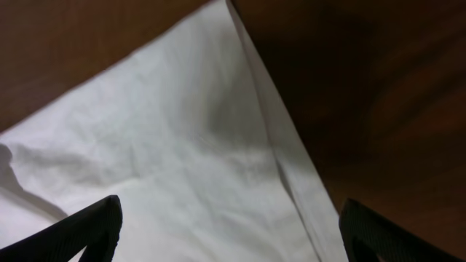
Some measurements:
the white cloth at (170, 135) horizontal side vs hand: left
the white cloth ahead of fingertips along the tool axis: 8.9 centimetres
